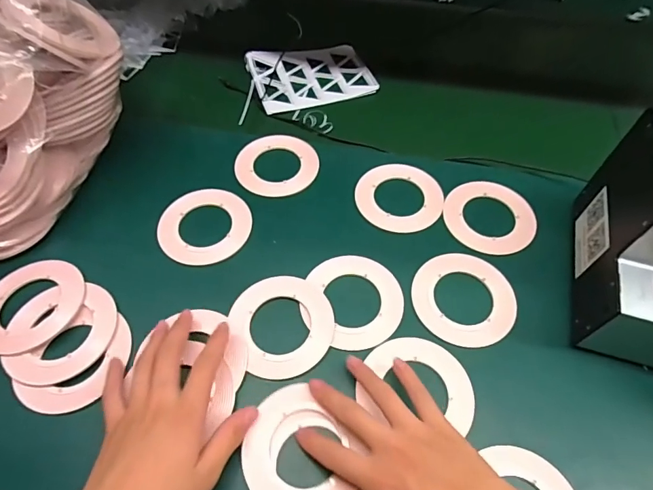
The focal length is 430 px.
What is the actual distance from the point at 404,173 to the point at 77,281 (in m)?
0.379

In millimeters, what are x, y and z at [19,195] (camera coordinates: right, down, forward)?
(-299, -49, 414)

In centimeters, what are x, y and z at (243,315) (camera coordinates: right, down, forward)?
(-8.1, 6.9, 41.6)

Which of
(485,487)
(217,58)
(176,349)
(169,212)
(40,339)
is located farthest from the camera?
(217,58)

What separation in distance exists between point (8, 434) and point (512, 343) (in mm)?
457

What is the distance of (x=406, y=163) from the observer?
1.755 feet

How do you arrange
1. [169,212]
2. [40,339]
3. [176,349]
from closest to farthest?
[176,349] → [40,339] → [169,212]

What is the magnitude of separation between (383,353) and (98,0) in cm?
73.2

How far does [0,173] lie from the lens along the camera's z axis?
0.401m

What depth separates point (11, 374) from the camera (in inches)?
14.98

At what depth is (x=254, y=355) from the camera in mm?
394

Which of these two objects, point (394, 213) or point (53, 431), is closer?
point (53, 431)

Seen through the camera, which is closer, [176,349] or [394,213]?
[176,349]

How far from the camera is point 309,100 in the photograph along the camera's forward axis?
24.33 inches

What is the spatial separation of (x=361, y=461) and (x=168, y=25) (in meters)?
0.699

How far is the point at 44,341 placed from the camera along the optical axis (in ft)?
1.316

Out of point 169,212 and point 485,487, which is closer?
point 485,487

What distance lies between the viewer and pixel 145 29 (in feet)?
2.022

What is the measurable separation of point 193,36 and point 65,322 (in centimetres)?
50.7

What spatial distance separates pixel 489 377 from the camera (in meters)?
0.393

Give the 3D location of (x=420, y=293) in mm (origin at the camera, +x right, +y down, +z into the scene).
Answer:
(96, 49, 433)

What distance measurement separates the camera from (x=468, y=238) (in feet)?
1.544

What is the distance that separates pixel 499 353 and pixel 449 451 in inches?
5.51
